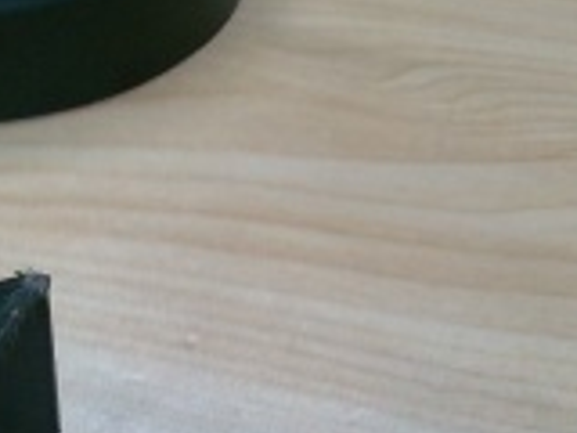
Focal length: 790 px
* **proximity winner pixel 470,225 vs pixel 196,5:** pixel 470,225
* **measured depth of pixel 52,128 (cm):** 19.0
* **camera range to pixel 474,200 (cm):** 18.1
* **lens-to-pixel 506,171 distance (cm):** 18.9
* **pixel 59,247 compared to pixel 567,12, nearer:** pixel 59,247
